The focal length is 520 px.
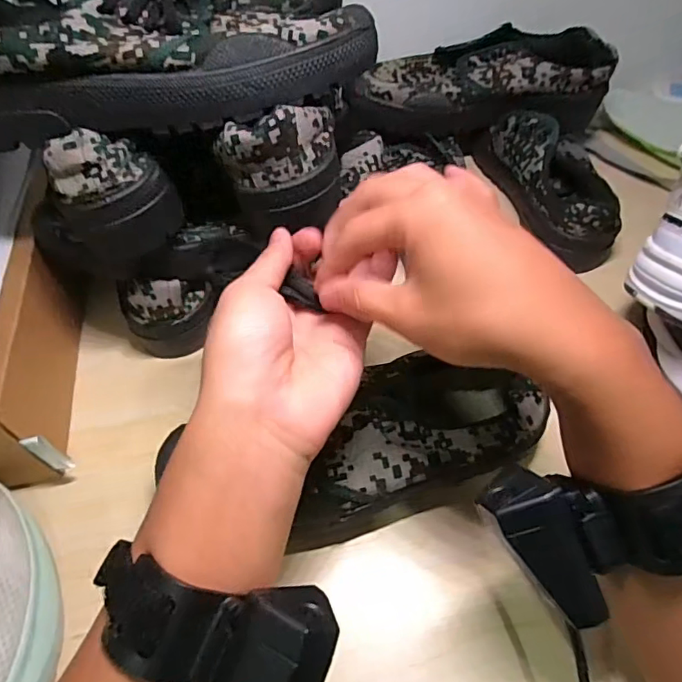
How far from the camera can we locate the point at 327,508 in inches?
12.31

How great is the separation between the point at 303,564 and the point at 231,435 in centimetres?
14.9

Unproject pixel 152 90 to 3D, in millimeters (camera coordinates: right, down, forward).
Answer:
(-107, -142, 292)

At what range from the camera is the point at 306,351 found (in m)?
0.263

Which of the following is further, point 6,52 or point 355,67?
point 355,67

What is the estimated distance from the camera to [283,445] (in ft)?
0.742

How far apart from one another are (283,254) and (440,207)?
99mm

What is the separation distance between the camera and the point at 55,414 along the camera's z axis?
0.386 m

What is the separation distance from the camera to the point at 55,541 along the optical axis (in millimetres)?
340

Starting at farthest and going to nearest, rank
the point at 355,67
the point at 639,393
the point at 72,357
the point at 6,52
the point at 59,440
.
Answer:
the point at 72,357, the point at 59,440, the point at 355,67, the point at 6,52, the point at 639,393

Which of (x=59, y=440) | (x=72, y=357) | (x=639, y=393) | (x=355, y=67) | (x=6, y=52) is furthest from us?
(x=72, y=357)

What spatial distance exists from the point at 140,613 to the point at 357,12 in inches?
13.37

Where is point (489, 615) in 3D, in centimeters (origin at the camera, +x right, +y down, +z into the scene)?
(8.9, 16.5, 31.0)

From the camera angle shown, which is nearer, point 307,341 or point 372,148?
point 307,341

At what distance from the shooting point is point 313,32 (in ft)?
0.981

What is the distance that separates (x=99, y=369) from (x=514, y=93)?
448 millimetres

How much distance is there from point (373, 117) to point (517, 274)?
0.355m

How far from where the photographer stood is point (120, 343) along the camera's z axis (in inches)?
17.46

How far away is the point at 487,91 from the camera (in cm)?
48.1

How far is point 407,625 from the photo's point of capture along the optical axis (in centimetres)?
30.9

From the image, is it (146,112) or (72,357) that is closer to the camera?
(146,112)

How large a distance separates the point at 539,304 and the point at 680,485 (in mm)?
87

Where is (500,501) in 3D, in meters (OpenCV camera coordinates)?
(0.070, 0.070, 0.225)
